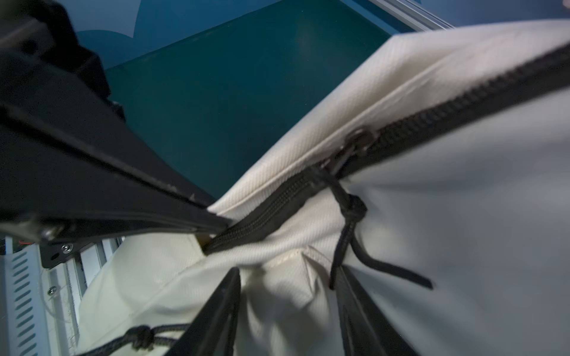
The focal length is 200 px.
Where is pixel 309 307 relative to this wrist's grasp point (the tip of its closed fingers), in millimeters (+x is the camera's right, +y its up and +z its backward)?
(11, -8, 3)

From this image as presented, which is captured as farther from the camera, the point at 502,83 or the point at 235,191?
the point at 235,191

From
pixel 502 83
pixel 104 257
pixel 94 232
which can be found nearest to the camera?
pixel 502 83

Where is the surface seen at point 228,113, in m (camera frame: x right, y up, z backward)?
(-0.116, 0.113, -0.419)

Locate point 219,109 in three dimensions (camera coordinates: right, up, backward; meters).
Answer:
(-0.135, 0.122, -0.423)

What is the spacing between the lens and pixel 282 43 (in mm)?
527

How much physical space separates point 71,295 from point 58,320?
27 millimetres

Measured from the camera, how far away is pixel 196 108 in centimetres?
42.4

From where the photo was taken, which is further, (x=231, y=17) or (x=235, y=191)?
(x=231, y=17)

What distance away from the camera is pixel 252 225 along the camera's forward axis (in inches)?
3.51

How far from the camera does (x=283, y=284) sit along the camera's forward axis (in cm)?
9.1

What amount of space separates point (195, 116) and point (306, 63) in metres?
0.289

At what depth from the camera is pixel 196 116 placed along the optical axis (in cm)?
41.4

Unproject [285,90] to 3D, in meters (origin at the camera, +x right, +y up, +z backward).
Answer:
(0.004, 0.169, -0.451)

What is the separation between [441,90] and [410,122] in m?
0.012

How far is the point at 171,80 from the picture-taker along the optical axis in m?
0.459

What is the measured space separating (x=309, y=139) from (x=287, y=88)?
0.416m

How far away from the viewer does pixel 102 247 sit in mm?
302

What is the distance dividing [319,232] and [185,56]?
56.3 centimetres

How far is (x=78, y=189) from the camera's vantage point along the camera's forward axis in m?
0.061

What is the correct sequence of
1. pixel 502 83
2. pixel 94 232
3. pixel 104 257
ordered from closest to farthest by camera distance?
pixel 502 83, pixel 94 232, pixel 104 257

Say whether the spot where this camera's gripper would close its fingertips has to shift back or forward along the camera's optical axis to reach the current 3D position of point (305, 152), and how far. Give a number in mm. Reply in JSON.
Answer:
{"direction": "back", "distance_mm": 19}

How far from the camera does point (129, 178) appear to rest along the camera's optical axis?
0.229 ft

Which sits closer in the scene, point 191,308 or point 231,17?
point 191,308

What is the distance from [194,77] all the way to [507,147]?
52.5 cm

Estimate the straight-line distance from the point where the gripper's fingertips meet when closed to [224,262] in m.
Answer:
0.030

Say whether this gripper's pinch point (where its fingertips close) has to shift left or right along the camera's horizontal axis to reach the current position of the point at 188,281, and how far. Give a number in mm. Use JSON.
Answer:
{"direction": "left", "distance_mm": 47}
